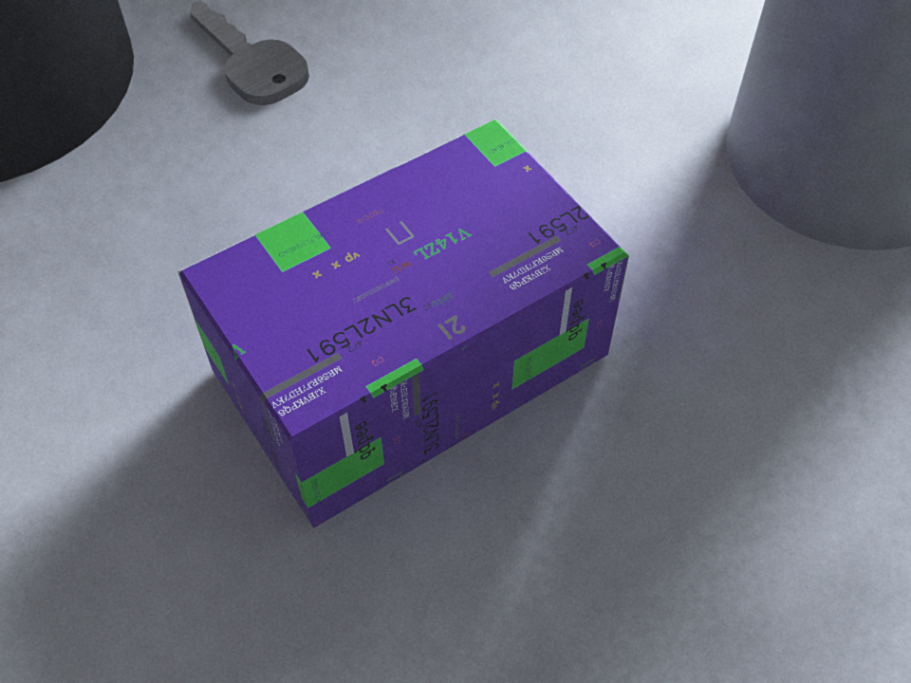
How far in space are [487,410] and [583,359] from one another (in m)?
0.027

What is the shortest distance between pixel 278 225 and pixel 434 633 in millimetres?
91

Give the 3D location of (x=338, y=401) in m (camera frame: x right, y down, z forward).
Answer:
(-0.022, 0.011, 0.202)

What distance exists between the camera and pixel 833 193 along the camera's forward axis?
10.27 inches

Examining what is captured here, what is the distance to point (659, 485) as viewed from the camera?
235mm

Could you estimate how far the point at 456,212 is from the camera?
0.229m

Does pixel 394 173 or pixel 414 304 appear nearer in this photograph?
pixel 414 304

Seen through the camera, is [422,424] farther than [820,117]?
No

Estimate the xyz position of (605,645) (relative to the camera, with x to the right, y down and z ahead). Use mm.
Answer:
(30, 62, 215)

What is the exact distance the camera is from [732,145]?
28.7 centimetres

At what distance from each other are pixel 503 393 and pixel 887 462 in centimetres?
8.8

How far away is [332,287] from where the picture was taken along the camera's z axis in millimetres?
217

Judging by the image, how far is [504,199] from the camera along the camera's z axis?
231mm

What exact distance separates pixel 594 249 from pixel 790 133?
7.0cm

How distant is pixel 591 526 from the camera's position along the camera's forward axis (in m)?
0.230

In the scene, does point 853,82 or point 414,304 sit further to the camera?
point 853,82

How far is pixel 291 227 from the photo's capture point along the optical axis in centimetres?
22.6
